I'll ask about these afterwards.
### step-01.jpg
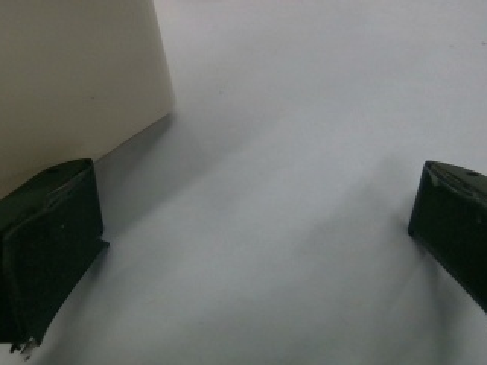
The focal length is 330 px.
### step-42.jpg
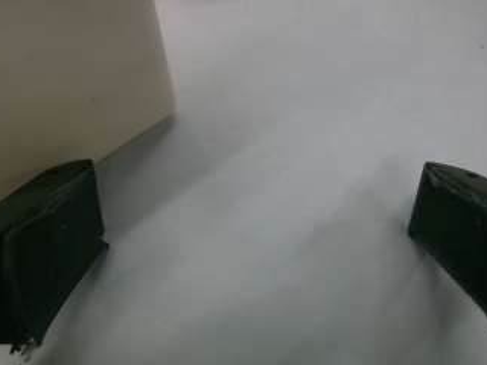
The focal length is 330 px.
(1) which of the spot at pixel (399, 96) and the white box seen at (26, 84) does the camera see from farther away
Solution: The spot at pixel (399, 96)
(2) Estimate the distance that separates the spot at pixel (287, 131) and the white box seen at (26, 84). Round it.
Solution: 0.07 m
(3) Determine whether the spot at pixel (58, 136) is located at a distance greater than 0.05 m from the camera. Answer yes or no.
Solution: Yes
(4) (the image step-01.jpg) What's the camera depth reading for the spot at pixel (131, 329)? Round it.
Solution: 0.08 m
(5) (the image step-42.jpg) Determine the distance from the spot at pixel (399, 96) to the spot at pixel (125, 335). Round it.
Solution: 0.12 m
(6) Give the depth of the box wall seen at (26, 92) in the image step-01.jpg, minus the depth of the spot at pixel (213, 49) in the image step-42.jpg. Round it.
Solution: -0.05 m
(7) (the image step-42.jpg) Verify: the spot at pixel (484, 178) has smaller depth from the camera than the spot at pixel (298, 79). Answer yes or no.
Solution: Yes
